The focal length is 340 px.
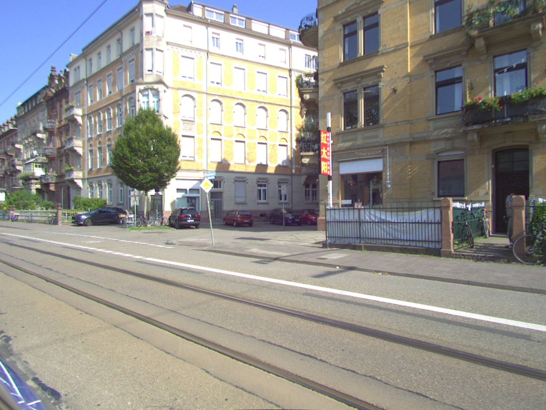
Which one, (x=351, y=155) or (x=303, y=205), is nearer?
(x=351, y=155)

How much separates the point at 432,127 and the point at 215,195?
23340 millimetres

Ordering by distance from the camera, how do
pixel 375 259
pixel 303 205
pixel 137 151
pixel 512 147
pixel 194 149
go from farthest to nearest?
pixel 303 205 → pixel 194 149 → pixel 137 151 → pixel 512 147 → pixel 375 259

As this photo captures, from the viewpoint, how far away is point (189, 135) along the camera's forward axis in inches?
1307

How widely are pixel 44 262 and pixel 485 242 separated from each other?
1389 centimetres

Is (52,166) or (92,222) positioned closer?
(92,222)

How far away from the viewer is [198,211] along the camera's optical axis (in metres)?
33.7

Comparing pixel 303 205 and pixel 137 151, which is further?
pixel 303 205

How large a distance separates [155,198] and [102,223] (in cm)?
517

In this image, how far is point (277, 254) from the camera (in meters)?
11.1

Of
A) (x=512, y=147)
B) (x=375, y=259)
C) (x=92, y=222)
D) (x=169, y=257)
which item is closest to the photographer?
(x=375, y=259)

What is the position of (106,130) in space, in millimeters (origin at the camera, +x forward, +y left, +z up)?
(37662, 18334, 7990)

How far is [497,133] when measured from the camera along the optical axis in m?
13.7

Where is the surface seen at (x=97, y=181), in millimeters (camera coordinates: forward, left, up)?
(39214, 20140, 2586)

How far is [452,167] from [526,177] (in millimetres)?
4404

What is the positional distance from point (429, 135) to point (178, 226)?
1845 centimetres

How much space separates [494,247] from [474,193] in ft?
15.0

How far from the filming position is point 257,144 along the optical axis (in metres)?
36.6

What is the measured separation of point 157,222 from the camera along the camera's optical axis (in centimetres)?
2785

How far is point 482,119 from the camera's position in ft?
43.5

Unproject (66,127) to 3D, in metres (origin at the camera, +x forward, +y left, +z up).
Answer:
(45.42, 27.45, 9.94)

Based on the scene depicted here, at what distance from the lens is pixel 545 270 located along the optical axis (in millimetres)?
7501

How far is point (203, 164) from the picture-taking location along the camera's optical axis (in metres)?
33.7
